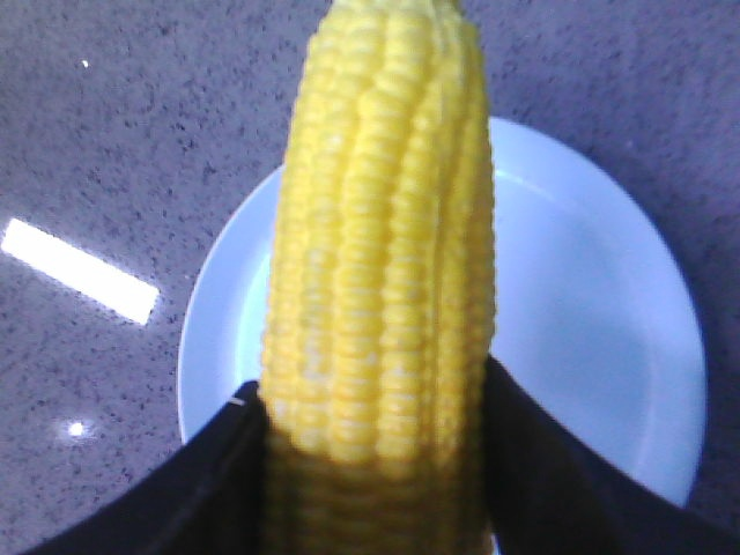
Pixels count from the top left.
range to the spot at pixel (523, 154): 8in
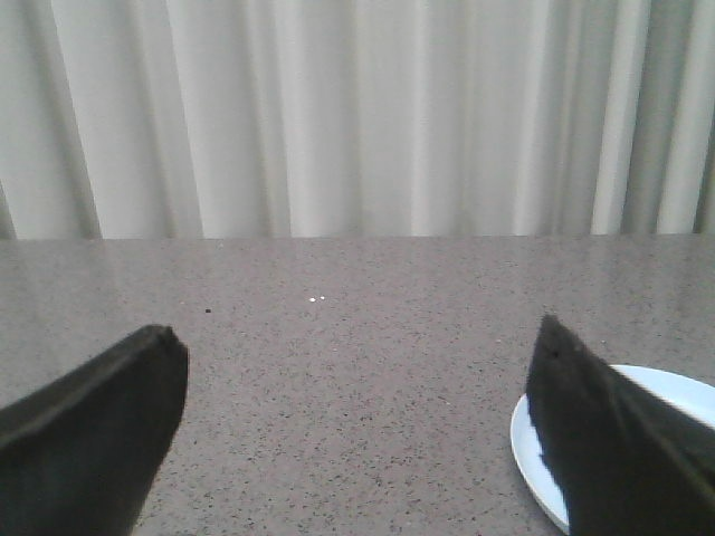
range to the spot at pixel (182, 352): 4in
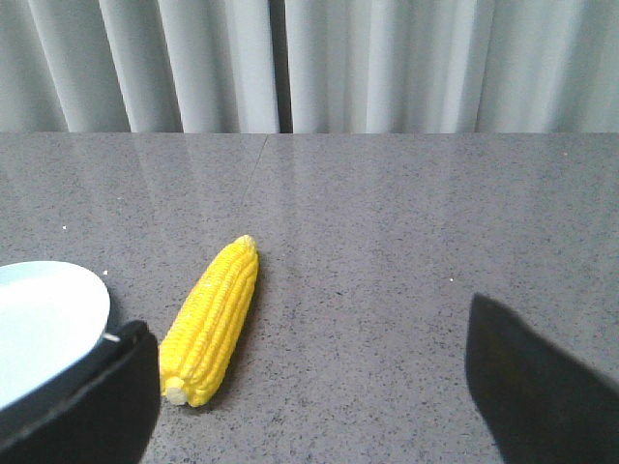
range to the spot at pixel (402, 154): 27in
